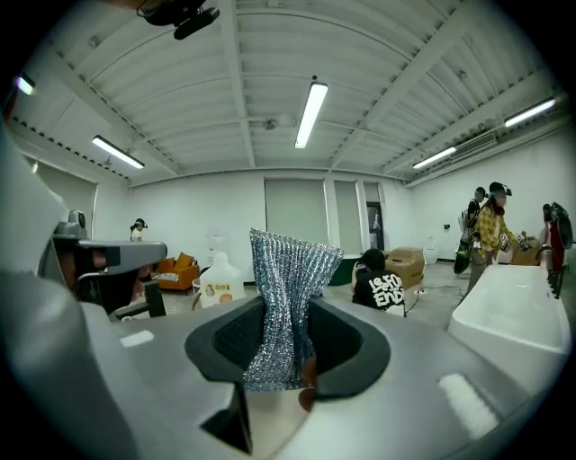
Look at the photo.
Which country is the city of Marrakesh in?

Marrakesh is in Morocco.

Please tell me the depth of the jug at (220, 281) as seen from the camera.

~27 cm

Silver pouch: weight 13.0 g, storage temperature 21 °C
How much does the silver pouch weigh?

The silver pouch weighs 13.0 g.

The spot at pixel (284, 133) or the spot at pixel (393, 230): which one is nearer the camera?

the spot at pixel (284, 133)

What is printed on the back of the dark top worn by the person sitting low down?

Bold white lettering

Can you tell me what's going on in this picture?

A fisheye view shows a gripper holding a crinkly silver pouch in a white-walled workshop, with several people, cardboard boxes and a white bin around it.

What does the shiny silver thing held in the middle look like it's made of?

Metallic foil bubble wrap

